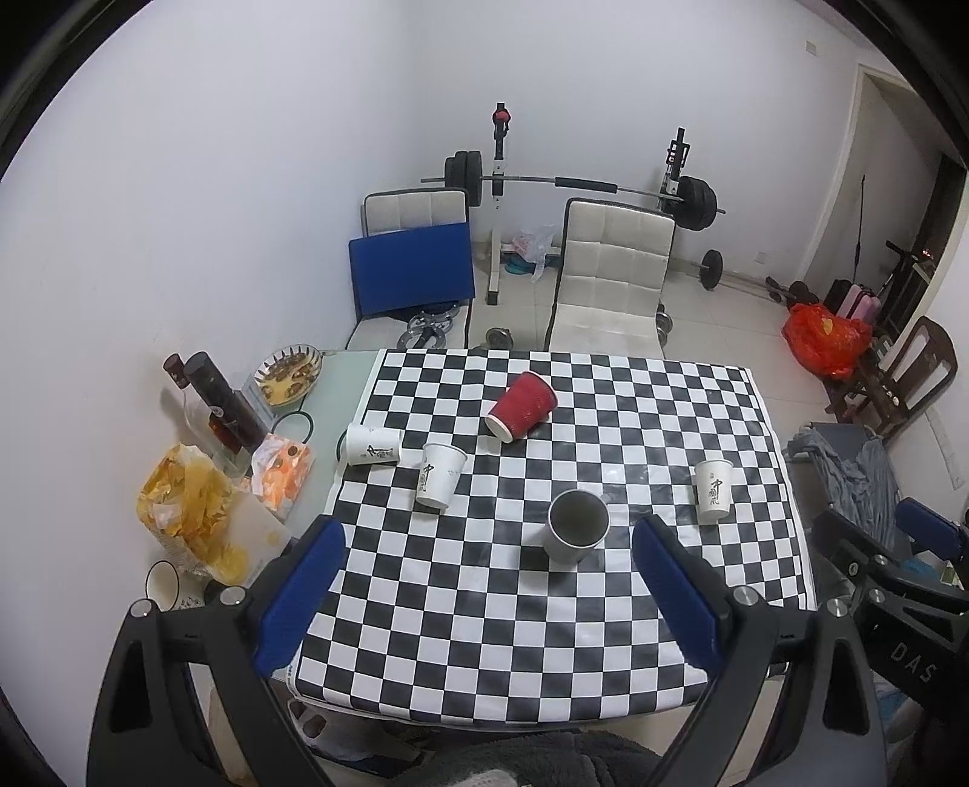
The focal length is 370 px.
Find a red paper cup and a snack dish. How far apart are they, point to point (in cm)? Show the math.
Red paper cup: at (522, 406), depth ≈ 62.5 cm
Snack dish: at (288, 374), depth ≈ 75.0 cm
Gap in the image plane ≈ 50.8 cm
Depth gap = 75.0 - 62.5 = 12.5 cm
Straight-line distance = √(gap in the image plane² + depth gap²) = √(50.8² + 12.5²) = 52.3 cm
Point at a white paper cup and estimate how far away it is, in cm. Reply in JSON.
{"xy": [371, 445], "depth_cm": 59.1}
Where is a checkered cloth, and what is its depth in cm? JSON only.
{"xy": [545, 636], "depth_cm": 45.7}
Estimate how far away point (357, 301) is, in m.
1.303
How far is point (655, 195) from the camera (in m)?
1.668
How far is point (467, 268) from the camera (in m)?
1.306
